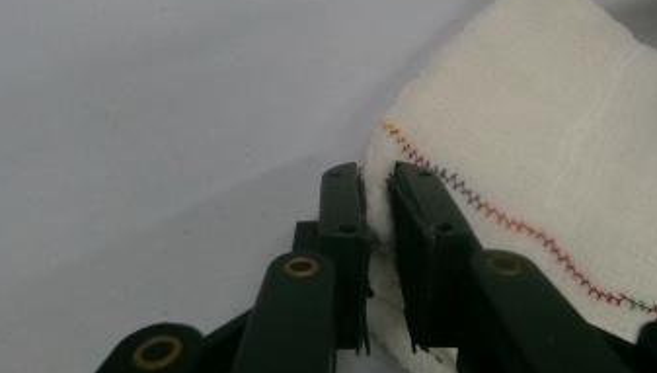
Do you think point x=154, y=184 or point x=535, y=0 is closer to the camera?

Point x=154, y=184

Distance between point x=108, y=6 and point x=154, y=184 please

2.5 inches

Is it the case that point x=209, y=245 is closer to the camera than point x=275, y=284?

No

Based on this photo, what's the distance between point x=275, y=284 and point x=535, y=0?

5.0 inches

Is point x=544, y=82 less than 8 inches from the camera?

Yes

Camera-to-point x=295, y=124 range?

5.0 inches

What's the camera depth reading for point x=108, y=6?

5.2 inches

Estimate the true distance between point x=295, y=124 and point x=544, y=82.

2.9 inches

